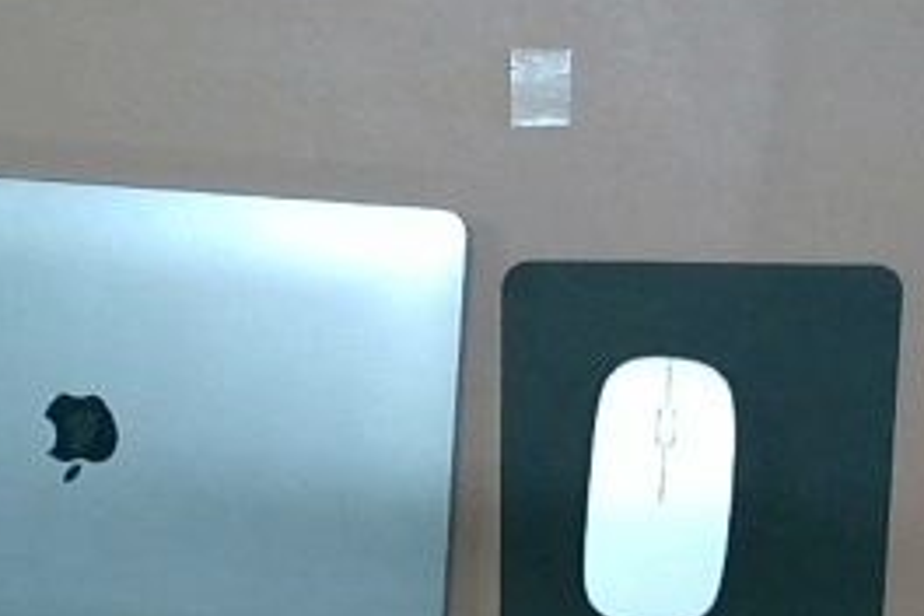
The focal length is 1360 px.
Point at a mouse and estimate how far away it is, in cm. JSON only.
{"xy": [663, 432], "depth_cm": 56.6}
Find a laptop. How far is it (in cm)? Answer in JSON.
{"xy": [71, 432], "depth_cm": 56.4}
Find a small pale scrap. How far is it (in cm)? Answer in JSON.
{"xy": [540, 64], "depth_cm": 54.2}
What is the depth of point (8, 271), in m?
0.55
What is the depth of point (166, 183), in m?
0.55
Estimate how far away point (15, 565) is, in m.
0.58
